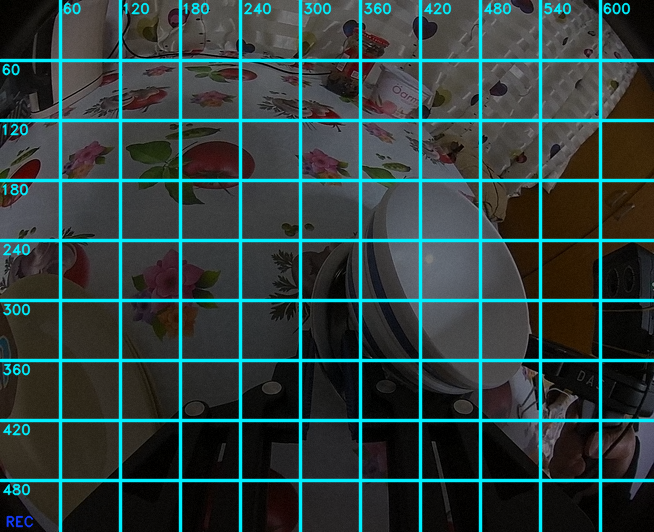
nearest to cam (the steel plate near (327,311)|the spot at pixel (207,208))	The steel plate near (327,311).
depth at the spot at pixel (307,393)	3.1in.
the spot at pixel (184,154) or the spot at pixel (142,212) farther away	The spot at pixel (184,154).
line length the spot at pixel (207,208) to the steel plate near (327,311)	4.7in.
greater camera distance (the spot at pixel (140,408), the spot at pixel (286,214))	The spot at pixel (286,214).
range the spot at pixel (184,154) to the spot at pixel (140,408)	7.8in.
